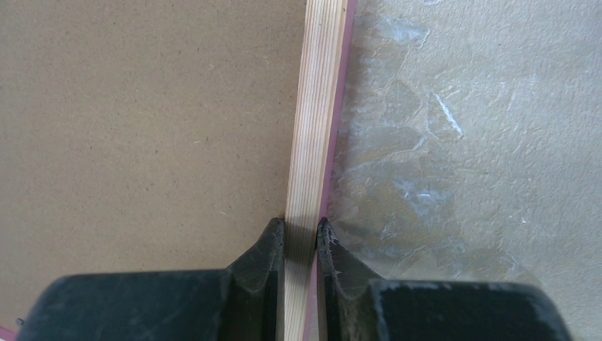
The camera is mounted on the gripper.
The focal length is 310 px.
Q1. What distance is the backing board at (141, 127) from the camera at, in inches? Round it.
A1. Depth: 6 in.

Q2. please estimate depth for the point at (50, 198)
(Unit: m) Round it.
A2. Around 0.19 m.

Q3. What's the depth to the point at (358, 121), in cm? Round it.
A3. About 14 cm from the camera.

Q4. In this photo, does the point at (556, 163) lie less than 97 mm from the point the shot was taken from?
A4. No.

